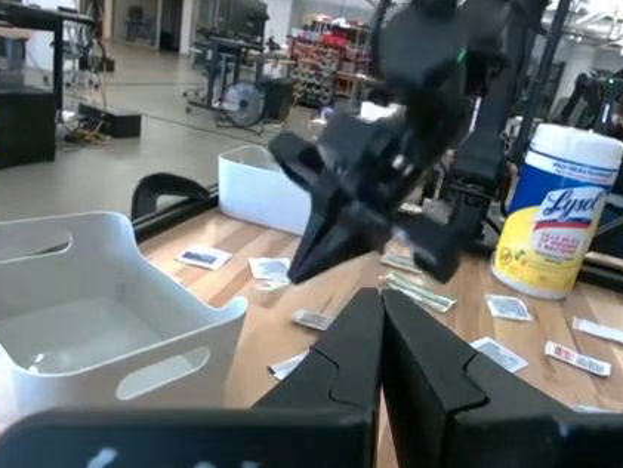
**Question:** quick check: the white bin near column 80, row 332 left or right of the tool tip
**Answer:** Easy: left.

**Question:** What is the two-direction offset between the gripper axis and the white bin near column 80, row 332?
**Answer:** Move the gripper 0.220 m left and 0.146 m down.

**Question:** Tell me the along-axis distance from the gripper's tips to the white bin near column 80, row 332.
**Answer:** Around 0.234 m forward.

